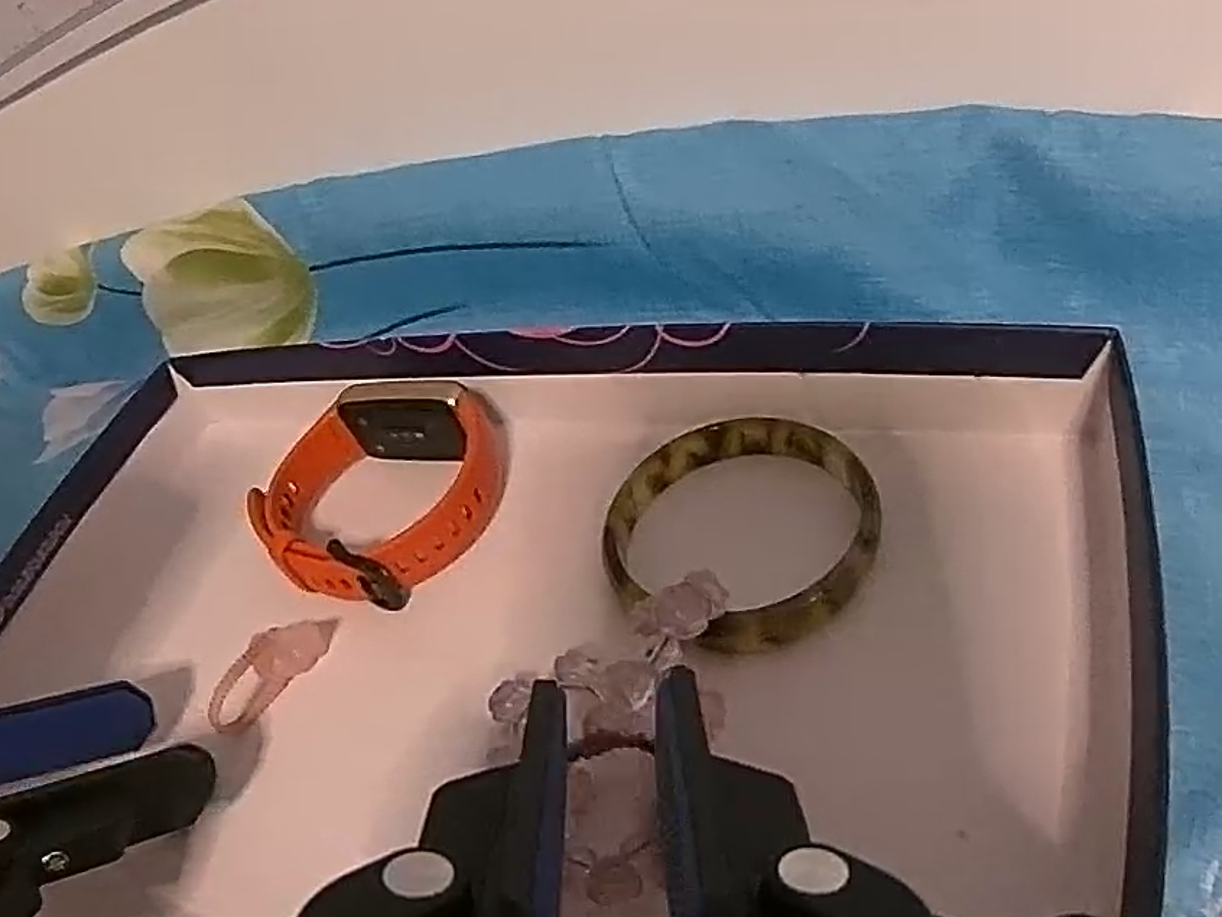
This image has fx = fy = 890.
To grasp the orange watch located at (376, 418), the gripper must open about 6.7 cm.
